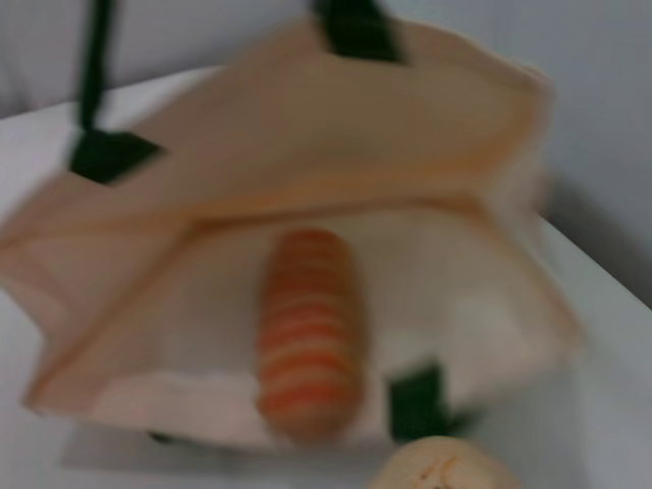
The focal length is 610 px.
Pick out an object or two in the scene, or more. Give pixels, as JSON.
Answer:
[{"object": "bread", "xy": [308, 330]}, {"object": "pastry", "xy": [438, 470]}, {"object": "bag", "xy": [307, 153]}]

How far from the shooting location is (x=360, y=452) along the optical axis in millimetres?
348

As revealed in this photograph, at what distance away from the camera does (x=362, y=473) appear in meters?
0.345

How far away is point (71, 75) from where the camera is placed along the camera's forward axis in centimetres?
71.1

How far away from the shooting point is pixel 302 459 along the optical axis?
0.355m

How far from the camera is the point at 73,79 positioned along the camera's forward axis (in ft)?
2.345
